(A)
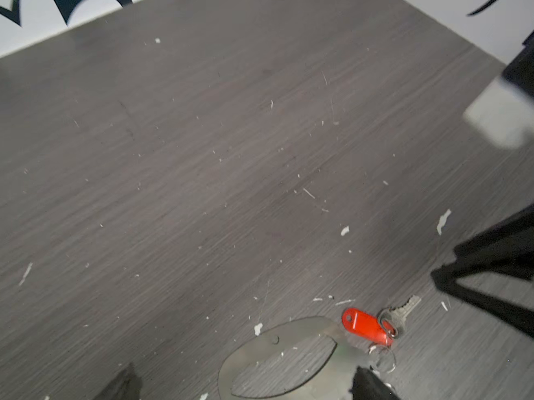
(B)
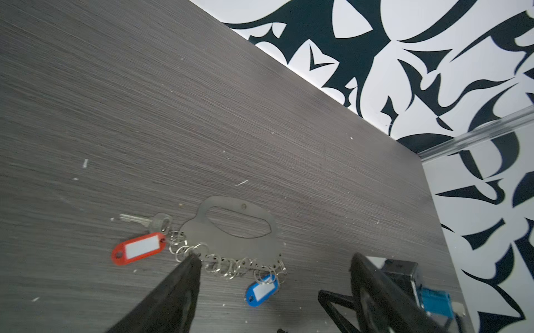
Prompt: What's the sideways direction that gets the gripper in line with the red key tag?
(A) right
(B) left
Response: B

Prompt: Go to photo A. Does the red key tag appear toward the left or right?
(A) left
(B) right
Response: B

